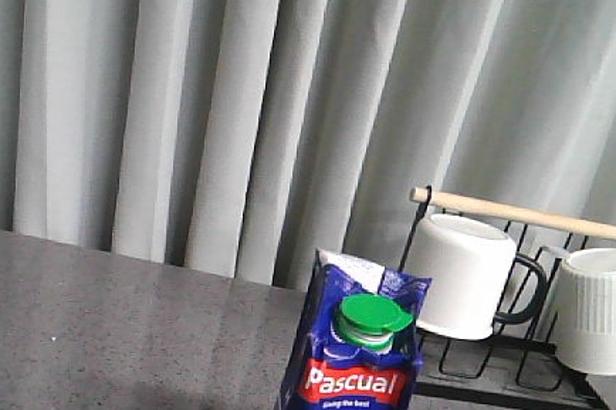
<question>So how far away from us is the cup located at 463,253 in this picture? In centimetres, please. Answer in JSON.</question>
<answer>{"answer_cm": 58.1}</answer>
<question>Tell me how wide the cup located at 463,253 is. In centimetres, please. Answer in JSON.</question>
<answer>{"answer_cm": 12.8}</answer>
